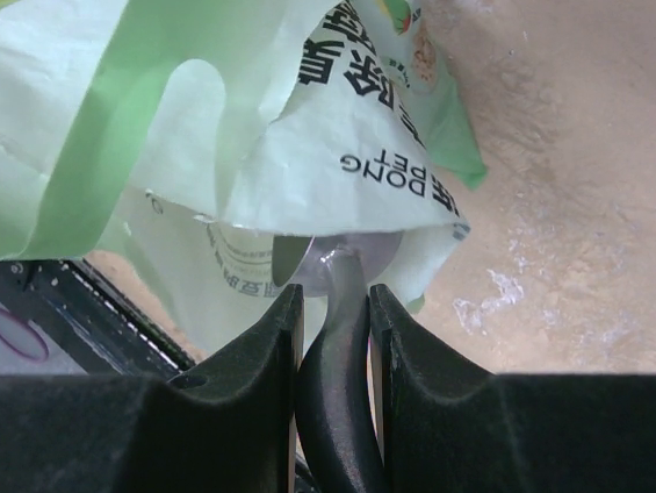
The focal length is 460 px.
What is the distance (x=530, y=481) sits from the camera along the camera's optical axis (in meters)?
0.032

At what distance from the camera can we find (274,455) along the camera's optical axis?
82mm

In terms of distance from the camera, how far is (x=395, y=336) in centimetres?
9.8

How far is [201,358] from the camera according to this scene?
1.653 feet

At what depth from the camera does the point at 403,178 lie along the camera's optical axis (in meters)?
0.160

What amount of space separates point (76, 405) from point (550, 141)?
13.41 inches

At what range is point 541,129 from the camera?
0.314m

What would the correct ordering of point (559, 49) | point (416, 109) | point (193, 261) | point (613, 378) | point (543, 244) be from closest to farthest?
1. point (613, 378)
2. point (193, 261)
3. point (416, 109)
4. point (559, 49)
5. point (543, 244)

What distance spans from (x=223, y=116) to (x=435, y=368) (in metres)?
0.114

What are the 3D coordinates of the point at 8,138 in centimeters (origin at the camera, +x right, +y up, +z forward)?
(-10.1, 3.4, 14.5)

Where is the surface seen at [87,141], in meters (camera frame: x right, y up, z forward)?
(-0.063, 0.027, 0.120)

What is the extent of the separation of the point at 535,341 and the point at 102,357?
48.6 centimetres

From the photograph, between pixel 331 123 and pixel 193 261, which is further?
pixel 193 261

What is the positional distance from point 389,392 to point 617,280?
30.1 centimetres

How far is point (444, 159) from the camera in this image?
33.8cm

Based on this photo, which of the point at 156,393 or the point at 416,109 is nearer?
the point at 156,393

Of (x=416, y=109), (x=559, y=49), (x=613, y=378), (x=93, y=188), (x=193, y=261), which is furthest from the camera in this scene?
(x=559, y=49)

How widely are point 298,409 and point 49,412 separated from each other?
0.074 meters

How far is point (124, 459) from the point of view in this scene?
34mm

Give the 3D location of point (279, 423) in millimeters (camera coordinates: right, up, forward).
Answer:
(-9, -34, 87)

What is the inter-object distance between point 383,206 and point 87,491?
130 mm

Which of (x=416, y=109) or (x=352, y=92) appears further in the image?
(x=416, y=109)

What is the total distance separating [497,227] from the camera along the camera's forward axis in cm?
34.3
